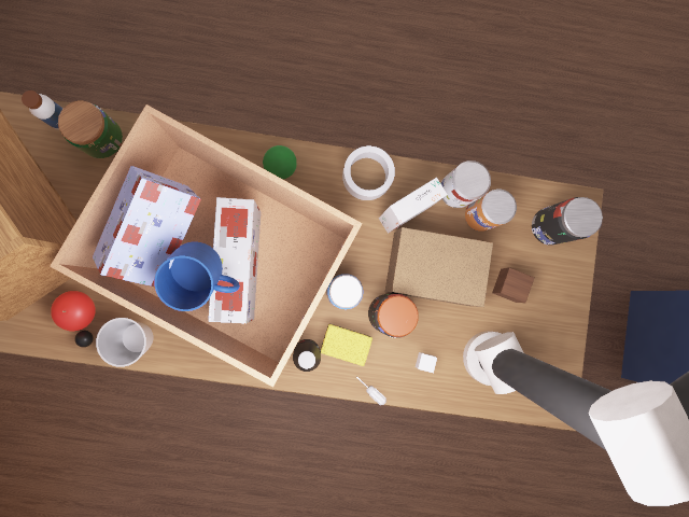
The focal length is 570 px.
Q: How far apart, point to point, are the sponge seen at 346,345 and the jar seen at 89,129 in cm? Round it.
A: approx 62 cm
Q: How far apart, point to point, are the mug seen at 192,277 and the spot at 504,204 in cm? Round it.
A: approx 58 cm
Q: How far apart, point to point, are the spot at 237,150 and the spot at 25,151 in cm? Round it.
A: approx 41 cm
Q: How far apart, point to point, are the spot at 174,204 and the box seen at 412,205 in cm? Round it.
A: approx 40 cm
